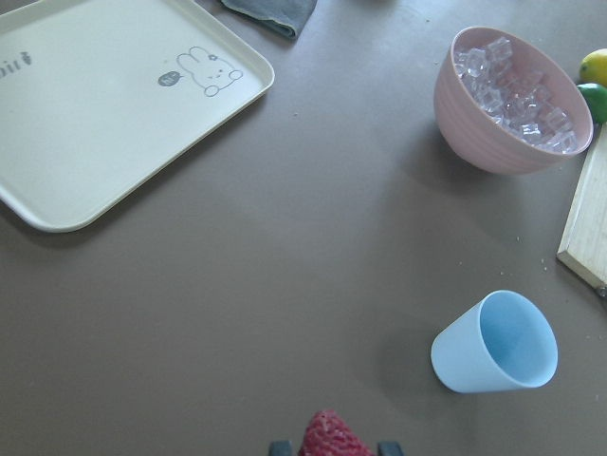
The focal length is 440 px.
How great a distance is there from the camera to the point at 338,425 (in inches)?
6.32

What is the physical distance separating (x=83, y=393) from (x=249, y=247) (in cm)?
17.3

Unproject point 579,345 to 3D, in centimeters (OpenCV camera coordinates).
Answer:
(30.2, 12.6, 48.2)

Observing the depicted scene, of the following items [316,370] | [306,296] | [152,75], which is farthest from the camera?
[152,75]

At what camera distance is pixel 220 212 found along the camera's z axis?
0.41 m

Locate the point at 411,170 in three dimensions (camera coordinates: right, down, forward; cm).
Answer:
(12.7, -7.1, 52.5)

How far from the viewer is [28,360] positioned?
0.30m

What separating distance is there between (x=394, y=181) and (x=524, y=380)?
245mm

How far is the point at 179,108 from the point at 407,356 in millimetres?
329

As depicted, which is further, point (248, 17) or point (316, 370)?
point (248, 17)

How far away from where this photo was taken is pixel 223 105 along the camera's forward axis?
472 millimetres

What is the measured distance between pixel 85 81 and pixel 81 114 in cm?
4.3

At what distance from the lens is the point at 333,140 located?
1.657ft

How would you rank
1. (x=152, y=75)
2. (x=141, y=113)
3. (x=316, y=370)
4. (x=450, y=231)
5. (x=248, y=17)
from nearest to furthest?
(x=316, y=370) < (x=141, y=113) < (x=152, y=75) < (x=450, y=231) < (x=248, y=17)

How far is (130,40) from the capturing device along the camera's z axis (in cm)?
47.3

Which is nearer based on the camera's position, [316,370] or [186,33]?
[316,370]

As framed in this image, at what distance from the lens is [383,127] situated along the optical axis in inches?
21.48

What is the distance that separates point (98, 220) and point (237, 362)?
0.17 meters

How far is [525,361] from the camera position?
37.3 cm

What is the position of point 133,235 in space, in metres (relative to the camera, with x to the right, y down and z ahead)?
(-0.144, 0.004, 0.372)

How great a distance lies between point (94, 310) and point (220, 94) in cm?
26.2

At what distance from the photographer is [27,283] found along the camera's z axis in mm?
326

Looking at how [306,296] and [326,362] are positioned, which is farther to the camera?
[306,296]
